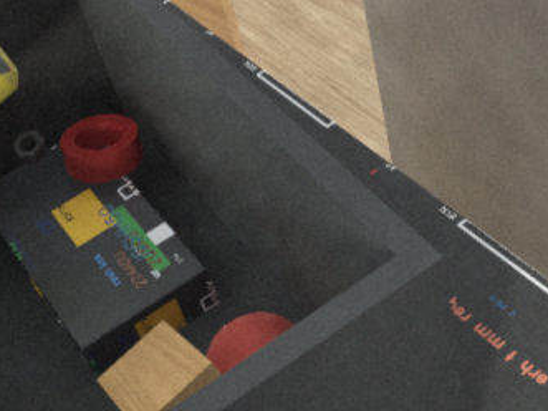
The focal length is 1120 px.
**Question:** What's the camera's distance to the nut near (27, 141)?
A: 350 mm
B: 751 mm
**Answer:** B

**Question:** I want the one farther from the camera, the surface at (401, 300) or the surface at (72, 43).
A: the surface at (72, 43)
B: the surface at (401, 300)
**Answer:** A

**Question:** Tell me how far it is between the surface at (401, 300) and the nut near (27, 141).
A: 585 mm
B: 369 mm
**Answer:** B

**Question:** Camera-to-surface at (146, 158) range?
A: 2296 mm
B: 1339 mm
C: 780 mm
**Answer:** C

